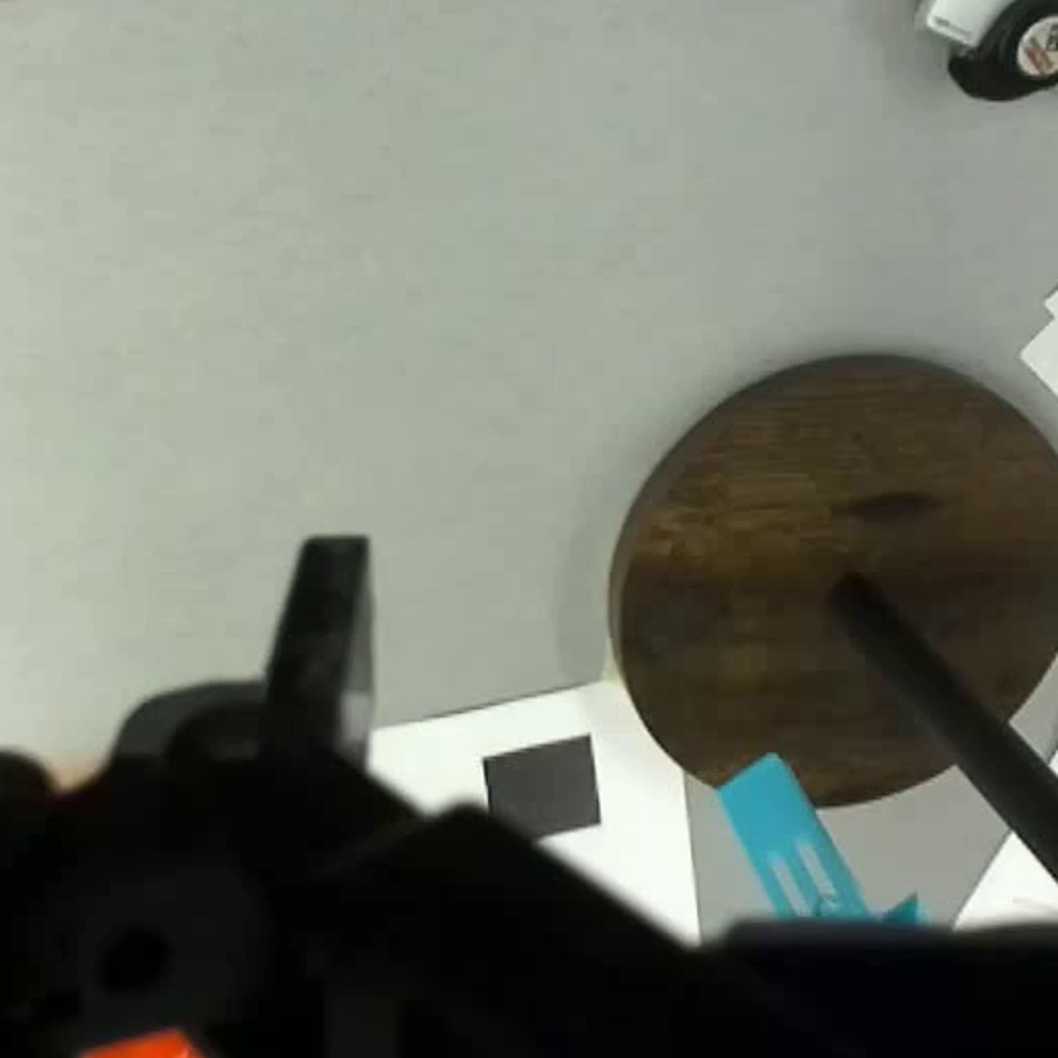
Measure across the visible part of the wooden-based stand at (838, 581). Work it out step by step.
Physical size ≈ 16.7 cm
Edge pixels: (652, 735), (1033, 420)
Apparent size = √((1033 − 652)² + (735 − 420)²) = 494 px
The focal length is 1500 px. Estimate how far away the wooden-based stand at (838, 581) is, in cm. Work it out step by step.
Distance = focal length × physical size ÷ apparent size = 1500 × 16.7 ÷ 494 = 50.7 cm
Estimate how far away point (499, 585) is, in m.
0.509
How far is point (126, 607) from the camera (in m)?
0.490
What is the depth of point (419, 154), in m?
0.450
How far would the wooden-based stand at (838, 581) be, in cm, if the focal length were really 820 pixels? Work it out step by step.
Distance = focal length × physical size ÷ apparent size = 820 × 16.7 ÷ 494 = 27.7 cm
